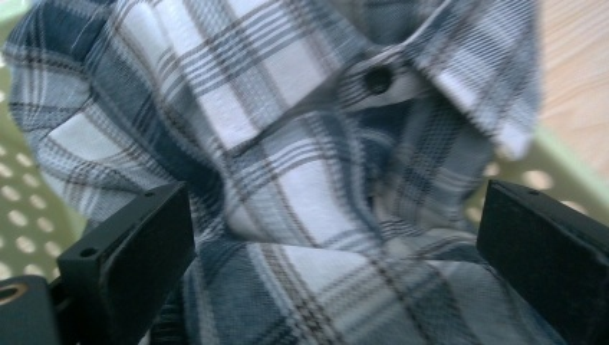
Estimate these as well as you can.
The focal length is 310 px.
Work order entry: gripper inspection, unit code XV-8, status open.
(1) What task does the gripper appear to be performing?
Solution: Handling laundry
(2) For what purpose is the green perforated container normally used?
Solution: Holding or carrying laundry
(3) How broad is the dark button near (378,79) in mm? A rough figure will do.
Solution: For the dark button near (378,79), the width is 10 millimeters.
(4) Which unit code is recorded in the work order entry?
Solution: The recorded unit code is XV-8.
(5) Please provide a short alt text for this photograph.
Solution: A crumpled plaid shirt lies in a green perforated basket between two black gripper fingers.
